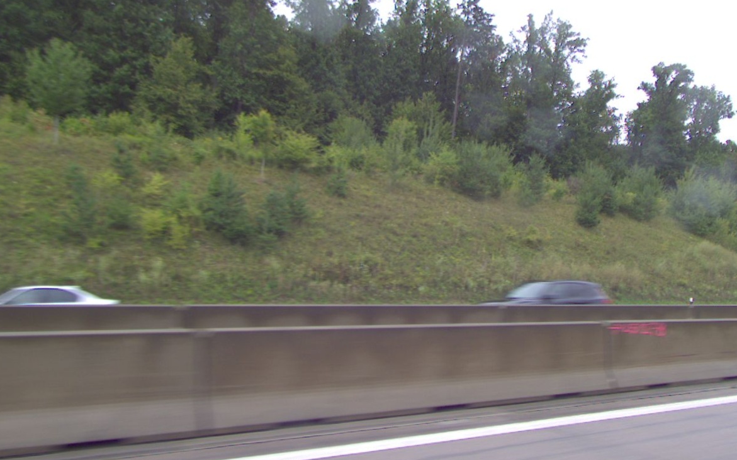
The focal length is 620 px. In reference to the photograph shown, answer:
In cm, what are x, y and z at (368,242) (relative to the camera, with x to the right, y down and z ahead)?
(3, 74, 3749)

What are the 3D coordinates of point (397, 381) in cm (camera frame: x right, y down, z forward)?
(35, 175, 735)

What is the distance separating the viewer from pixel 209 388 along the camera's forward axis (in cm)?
626

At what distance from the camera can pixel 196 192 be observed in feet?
119

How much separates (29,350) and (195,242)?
26917 millimetres

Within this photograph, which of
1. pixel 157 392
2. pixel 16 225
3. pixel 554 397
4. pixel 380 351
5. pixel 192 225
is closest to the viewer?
pixel 157 392

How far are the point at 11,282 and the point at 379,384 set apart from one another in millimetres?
23457

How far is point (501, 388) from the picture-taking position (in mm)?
8000

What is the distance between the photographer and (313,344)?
22.5ft

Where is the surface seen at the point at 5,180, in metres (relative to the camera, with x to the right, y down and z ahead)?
(-17.77, -2.27, 31.39)

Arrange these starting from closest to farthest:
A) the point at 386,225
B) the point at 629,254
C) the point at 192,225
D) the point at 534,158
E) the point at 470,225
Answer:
the point at 192,225 < the point at 386,225 < the point at 470,225 < the point at 629,254 < the point at 534,158

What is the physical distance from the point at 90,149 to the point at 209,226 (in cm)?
939

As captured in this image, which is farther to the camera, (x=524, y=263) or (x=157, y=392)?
(x=524, y=263)

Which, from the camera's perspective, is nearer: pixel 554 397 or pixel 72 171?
pixel 554 397

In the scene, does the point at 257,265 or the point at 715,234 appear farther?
the point at 715,234

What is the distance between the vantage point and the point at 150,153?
3718cm

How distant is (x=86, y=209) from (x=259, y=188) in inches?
462

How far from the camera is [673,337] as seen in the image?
1004 centimetres

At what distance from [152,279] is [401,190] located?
73.8 ft

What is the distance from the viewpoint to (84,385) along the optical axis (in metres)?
5.74

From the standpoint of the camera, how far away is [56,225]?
29513mm

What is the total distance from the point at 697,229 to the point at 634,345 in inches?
2470

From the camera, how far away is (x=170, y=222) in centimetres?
3099
